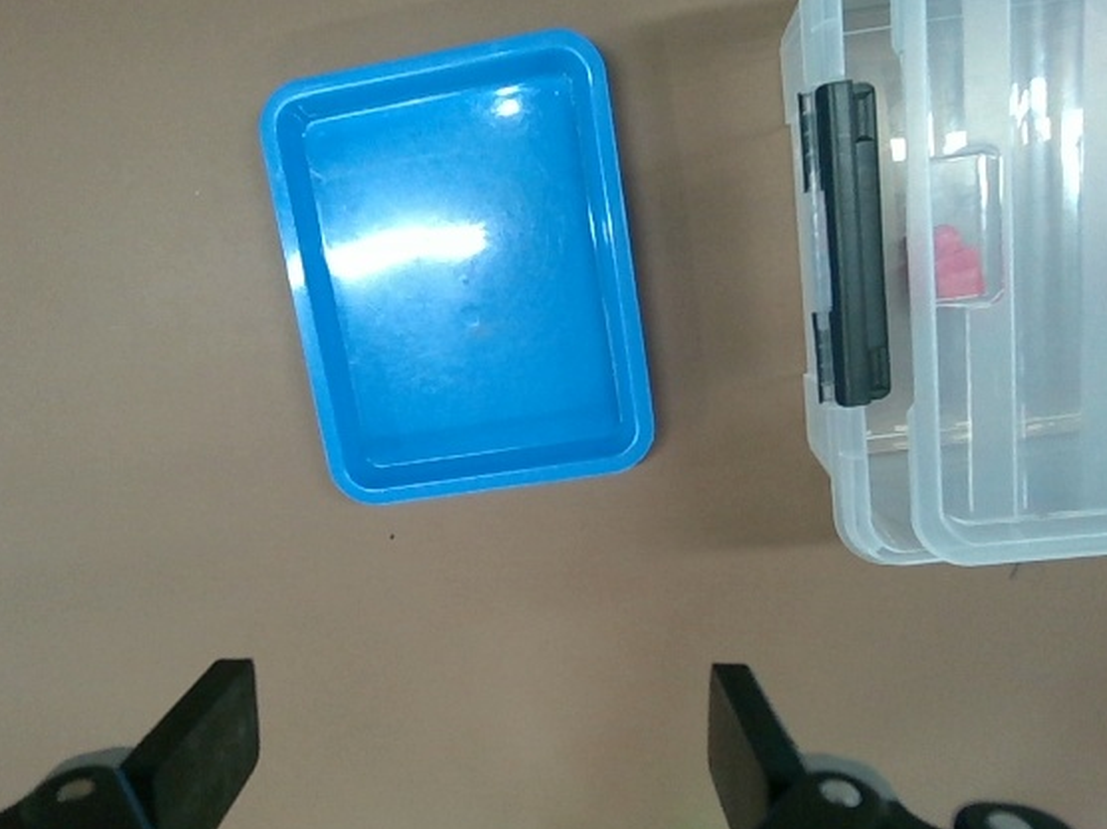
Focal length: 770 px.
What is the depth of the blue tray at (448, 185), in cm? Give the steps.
Physical size ≈ 32.7 cm
Edge pixels: (425, 56), (497, 486)
Size in the image = √((497 − 425)² + (486 − 56)²) = 436 px
Distance = focal length × physical size ÷ size in the image = 770 × 32.7 ÷ 436 = 57.8 cm
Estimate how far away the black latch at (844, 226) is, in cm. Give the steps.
Physical size ≈ 17.6 cm
Edge pixels: (836, 82), (855, 403)
Size in the image = √((855 − 836)² + (403 − 82)²) = 322 px
Distance = focal length × physical size ÷ size in the image = 770 × 17.6 ÷ 322 = 42.1 cm
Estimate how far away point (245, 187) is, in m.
0.615
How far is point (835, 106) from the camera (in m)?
0.414
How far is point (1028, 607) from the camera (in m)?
0.633
